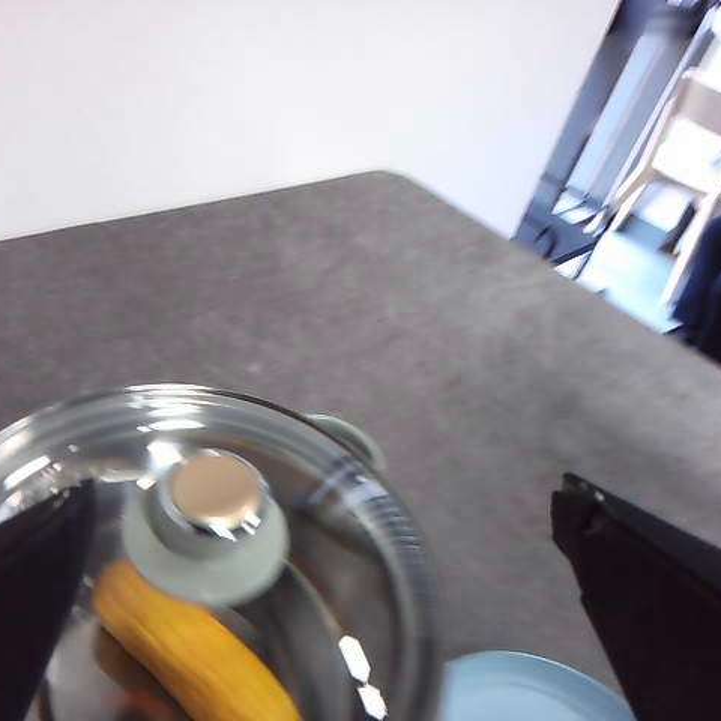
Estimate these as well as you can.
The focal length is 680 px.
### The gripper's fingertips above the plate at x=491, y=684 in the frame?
yes

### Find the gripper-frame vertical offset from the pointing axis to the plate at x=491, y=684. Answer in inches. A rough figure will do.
11 in down

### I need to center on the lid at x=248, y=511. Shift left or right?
left

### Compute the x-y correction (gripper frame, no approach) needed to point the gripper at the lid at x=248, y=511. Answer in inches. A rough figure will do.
1 in left / 3 in down

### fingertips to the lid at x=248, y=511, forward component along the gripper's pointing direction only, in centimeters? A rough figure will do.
13 cm

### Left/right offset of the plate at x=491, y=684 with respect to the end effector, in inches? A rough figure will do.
4 in right

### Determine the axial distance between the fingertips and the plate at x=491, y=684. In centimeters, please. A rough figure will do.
23 cm

